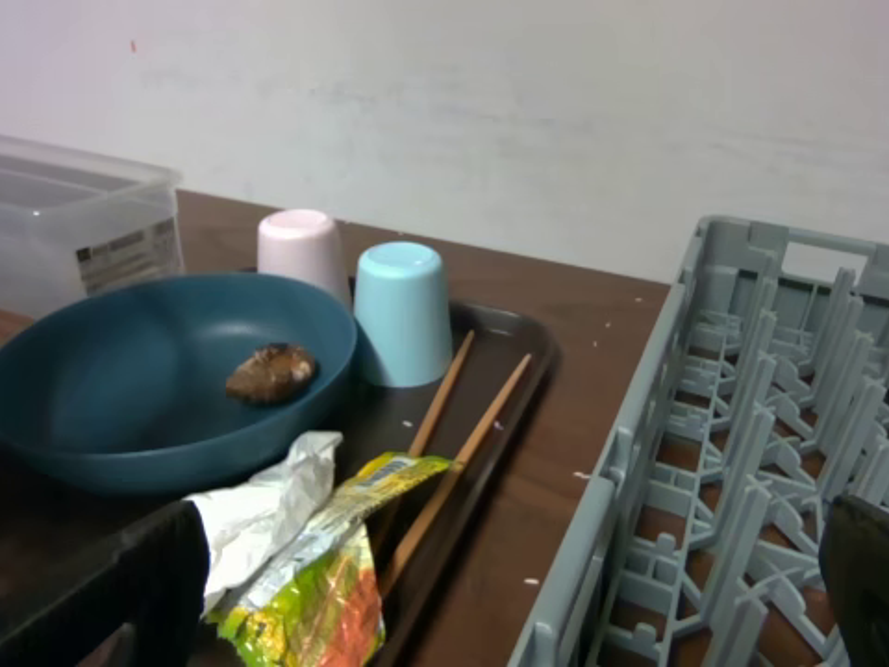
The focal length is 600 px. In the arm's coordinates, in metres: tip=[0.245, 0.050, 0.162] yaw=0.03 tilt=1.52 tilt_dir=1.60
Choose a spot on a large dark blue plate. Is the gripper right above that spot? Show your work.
Large dark blue plate: at (104, 401)
Where the gripper would land: below the picture
Gap right in the picture ≈ -0.255 m
Gap up in the picture ≈ 0.242 m
Picture right, in the arm's axes = (cos(yaw), sin(yaw)) = (cos(0.03), sin(0.03)) = (1.000, 0.030)
Picture up, in the arm's axes = (-sin(yaw), cos(yaw)) = (-0.030, 1.000)
Move = gap right × picture right + gap up × picture up = -0.255 × (1.000, 0.030) + 0.242 × (-0.030, 1.000) = (-0.262, 0.234) m
Goal = tip + move = (0.245, 0.050) + (-0.262, 0.234) = (-0.017, 0.284) m
Distance to move = √((-0.262)² + 0.234²) = 0.351 m
Lined up (within 0.02 m)? 0.351 ≥ 0.02, so no
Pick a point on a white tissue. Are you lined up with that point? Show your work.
White tissue: at (256, 512)
Where the gripper would land: below the picture
Gap right in the picture ≈ -0.111 m
Gap up in the picture ≈ 0.130 m
Picture right, in the arm's axes = (cos(yaw), sin(yaw)) = (cos(0.03), sin(0.03)) = (1.000, 0.030)
Picture up, in the arm's axes = (-sin(yaw), cos(yaw)) = (-0.030, 1.000)
Move = gap right × picture right + gap up × picture up = -0.111 × (1.000, 0.030) + 0.130 × (-0.030, 1.000) = (-0.115, 0.127) m
Goal = tip + move = (0.245, 0.050) + (-0.115, 0.127) = (0.130, 0.177) m
Distance to move = √((-0.115)² + 0.127²) = 0.171 m
Lined up (within 0.02 m)? 0.171 ≥ 0.02, so no
